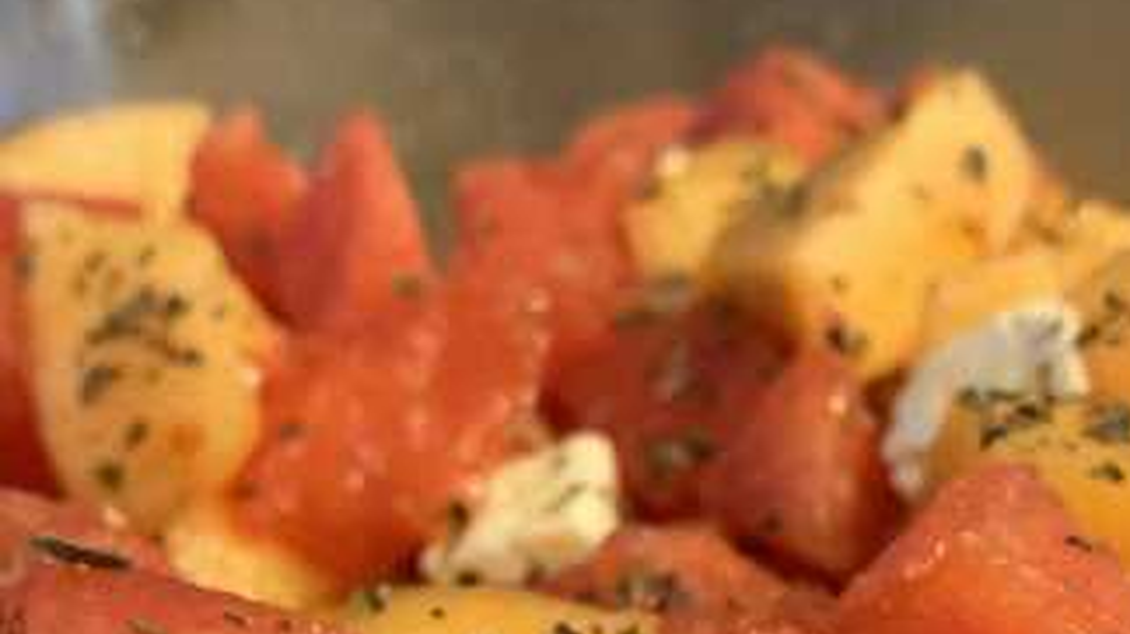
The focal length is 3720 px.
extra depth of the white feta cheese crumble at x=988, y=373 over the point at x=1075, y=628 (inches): 2
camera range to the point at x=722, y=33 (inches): 14
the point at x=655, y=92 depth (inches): 15
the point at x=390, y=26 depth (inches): 14
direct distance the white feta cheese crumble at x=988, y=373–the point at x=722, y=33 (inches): 4
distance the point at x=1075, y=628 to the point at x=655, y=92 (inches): 6
